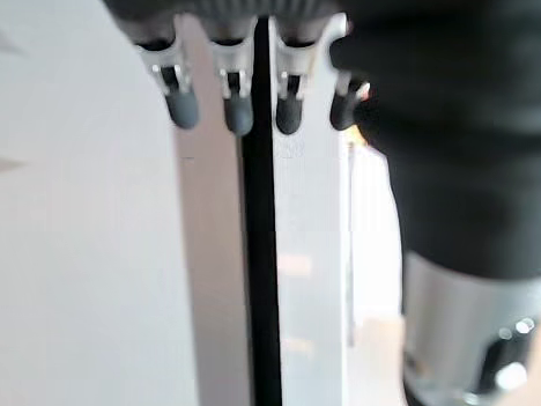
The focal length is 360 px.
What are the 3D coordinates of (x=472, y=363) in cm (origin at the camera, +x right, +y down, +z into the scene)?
(4.0, 3.2, 6.9)

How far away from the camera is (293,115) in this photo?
17.6 centimetres

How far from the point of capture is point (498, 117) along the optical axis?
0.049 m

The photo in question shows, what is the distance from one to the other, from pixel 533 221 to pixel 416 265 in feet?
0.069

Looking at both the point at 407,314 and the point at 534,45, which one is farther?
the point at 407,314

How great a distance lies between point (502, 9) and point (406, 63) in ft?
0.041

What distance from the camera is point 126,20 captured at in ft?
0.275

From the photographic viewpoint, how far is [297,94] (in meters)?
0.166

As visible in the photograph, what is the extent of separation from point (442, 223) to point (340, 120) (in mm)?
122

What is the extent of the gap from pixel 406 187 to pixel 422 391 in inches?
1.96

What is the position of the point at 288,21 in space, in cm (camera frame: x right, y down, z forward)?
(0.5, -4.7, 9.9)

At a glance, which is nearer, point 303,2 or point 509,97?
point 509,97

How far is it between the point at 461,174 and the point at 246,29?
0.361ft

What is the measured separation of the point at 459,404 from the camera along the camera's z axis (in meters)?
0.075

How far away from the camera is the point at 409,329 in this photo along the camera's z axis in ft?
0.254

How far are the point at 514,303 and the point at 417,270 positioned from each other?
0.016 meters

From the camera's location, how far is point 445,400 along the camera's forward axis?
0.076 m

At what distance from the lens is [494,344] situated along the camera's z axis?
0.217 feet

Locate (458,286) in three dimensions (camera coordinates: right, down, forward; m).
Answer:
(0.034, 0.015, 0.064)

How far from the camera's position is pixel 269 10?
73 millimetres
